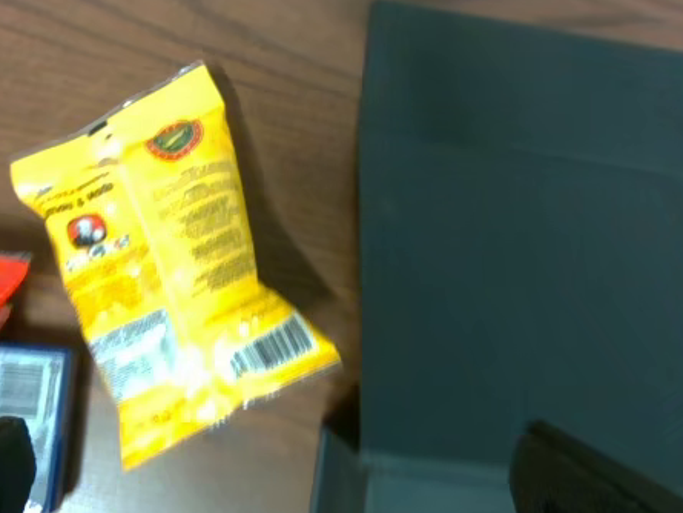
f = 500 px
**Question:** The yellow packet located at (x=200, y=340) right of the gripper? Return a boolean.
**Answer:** false

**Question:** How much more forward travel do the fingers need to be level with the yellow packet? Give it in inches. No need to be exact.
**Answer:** 4 inches

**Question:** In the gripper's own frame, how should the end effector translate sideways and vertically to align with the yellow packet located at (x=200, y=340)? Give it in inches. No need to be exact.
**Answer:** 1 inch left and 2 inches down

